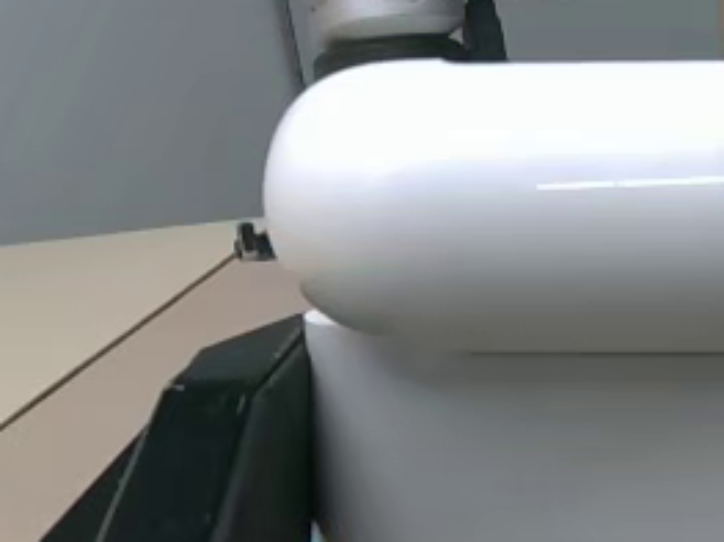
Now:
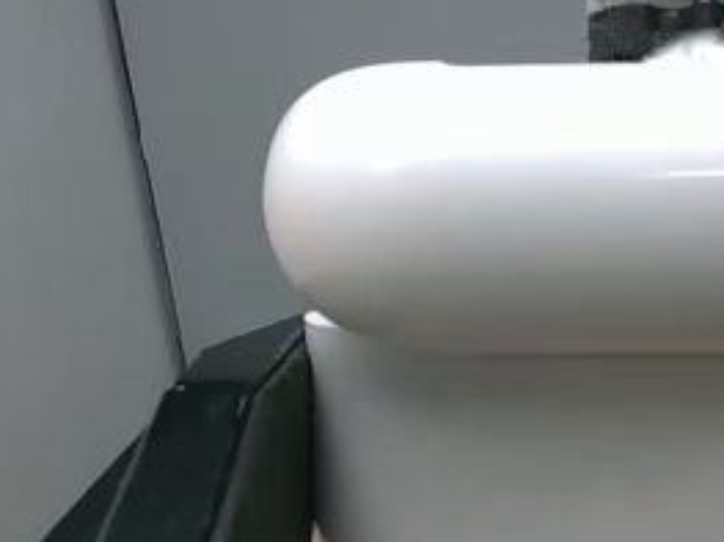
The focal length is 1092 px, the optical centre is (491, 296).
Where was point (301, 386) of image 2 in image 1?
on the gripper
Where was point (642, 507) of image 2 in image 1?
moved
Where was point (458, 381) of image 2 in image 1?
moved
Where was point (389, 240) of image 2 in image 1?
moved
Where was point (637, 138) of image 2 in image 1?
moved
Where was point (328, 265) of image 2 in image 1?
moved
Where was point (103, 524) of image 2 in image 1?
on the gripper
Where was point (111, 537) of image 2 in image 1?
on the gripper
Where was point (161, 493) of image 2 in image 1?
on the gripper
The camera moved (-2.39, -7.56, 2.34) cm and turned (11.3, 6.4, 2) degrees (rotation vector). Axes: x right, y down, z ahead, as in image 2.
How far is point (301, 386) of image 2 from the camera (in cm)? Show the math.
Same point in image 1: it moves with the camera, so can't triangulate
Depth ~ 9.0 cm
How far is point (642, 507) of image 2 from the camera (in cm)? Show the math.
Same point in image 1: it moved, so can't triangulate
Depth ~ 8.9 cm
